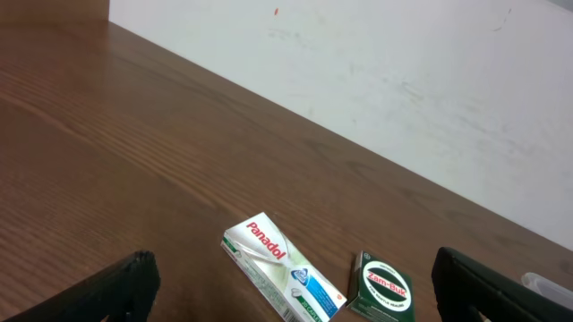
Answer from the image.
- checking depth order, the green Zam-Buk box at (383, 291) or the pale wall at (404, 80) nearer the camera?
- the green Zam-Buk box
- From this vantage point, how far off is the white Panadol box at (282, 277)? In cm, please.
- approx. 25.4cm
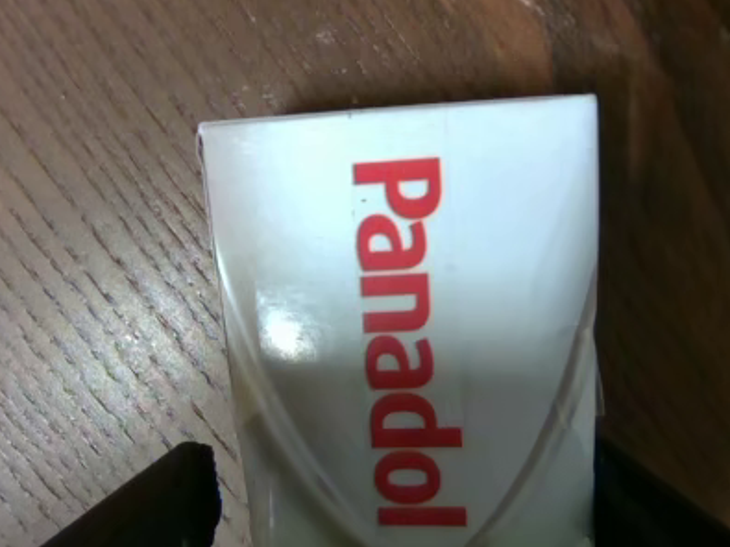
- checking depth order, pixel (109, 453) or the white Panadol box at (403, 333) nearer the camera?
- the white Panadol box at (403, 333)
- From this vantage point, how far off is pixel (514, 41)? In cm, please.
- approx. 9.7cm
